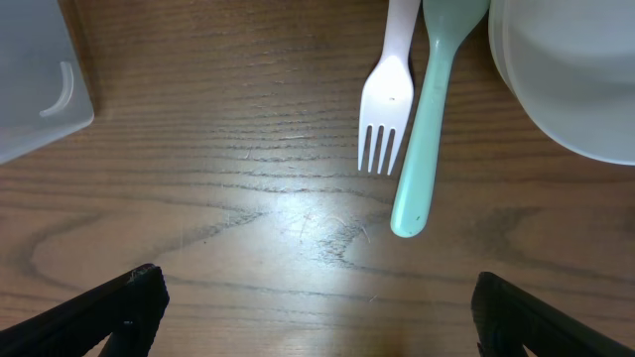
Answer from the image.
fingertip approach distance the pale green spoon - 0.091 metres
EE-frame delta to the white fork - 0.036 metres right / 0.044 metres up / 0.091 metres forward
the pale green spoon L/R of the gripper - right
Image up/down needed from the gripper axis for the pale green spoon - up
